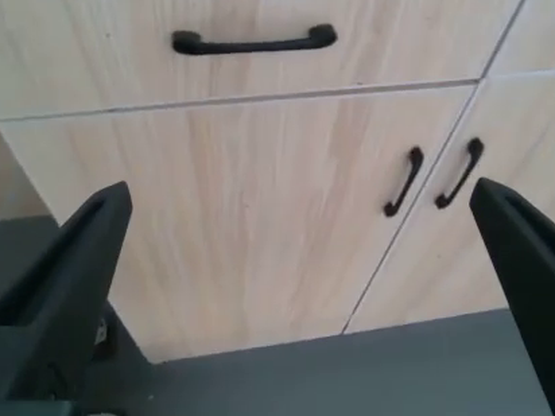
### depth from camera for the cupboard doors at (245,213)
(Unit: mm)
573 millimeters

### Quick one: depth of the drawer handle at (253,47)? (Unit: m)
0.328 meters

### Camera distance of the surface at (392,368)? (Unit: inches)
43.0 inches

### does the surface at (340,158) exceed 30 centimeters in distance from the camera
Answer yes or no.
yes

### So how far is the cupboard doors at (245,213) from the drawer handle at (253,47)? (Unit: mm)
277 millimeters

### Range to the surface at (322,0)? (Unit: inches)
12.5 inches

